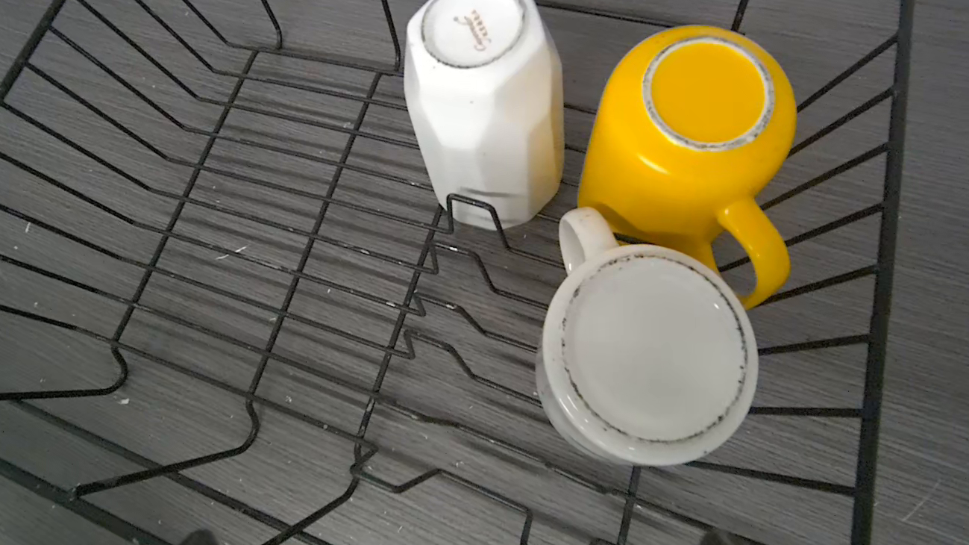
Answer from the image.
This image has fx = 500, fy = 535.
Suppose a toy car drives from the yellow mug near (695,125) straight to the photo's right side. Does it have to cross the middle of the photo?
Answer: No
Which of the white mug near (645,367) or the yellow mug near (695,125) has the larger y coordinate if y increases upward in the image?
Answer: The yellow mug
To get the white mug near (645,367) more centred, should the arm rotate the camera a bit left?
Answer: No
